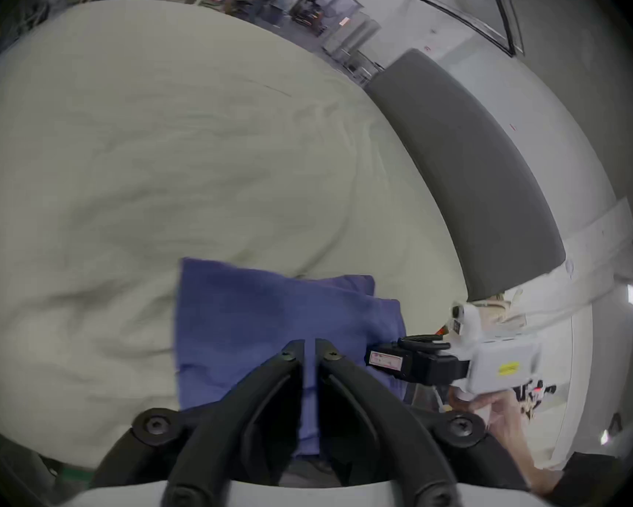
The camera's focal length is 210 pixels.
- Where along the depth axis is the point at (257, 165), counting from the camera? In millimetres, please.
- It's about 259 millimetres away.
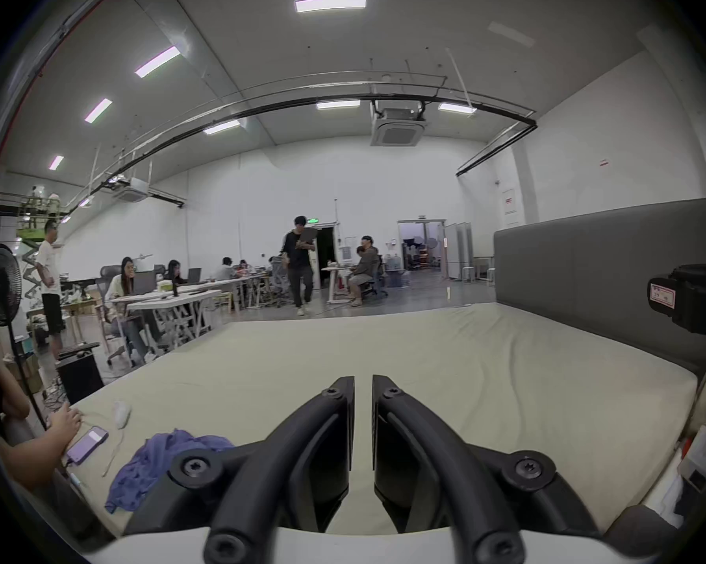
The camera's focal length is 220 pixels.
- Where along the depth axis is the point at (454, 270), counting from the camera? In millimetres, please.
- It's about 6678 millimetres away.
